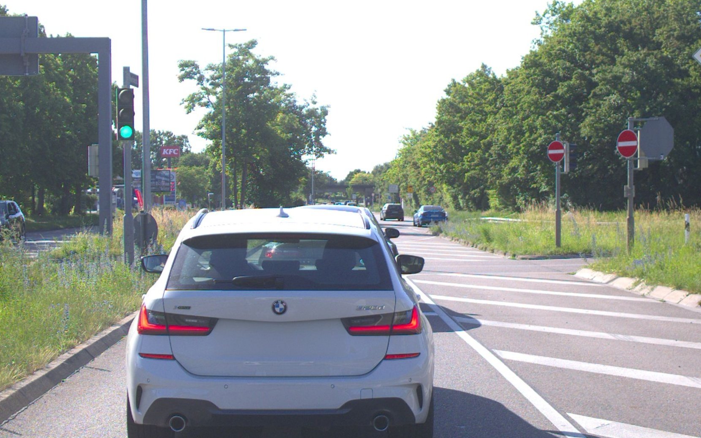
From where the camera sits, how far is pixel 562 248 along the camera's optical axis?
40.2 meters

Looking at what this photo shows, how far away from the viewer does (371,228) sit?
28.0 feet

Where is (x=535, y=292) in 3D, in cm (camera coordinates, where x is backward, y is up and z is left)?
(-2456, -123, -312)

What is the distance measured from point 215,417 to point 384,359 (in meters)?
0.94

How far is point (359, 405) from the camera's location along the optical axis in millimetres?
7623

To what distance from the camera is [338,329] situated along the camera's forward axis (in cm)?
773

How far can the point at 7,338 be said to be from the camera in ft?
40.0

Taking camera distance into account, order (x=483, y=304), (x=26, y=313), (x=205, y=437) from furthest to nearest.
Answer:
(x=483, y=304) → (x=26, y=313) → (x=205, y=437)

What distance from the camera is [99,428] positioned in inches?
378

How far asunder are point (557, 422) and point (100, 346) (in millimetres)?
5570

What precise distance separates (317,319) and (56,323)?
6529mm

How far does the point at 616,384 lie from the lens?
39.8 ft

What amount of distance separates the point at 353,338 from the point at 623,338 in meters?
9.16

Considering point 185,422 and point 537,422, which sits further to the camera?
point 537,422

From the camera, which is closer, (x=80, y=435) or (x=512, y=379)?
(x=80, y=435)

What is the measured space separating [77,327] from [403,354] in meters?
6.28

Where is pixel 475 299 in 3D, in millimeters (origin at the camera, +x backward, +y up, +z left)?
(-22322, -1234, -1914)

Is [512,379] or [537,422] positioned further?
[512,379]

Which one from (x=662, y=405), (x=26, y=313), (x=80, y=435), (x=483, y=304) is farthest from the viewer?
(x=483, y=304)

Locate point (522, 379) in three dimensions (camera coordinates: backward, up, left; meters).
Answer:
(-12.30, -1.35, -1.46)

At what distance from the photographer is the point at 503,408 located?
34.8ft

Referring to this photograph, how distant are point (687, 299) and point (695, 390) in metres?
10.6

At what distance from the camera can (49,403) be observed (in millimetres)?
10723
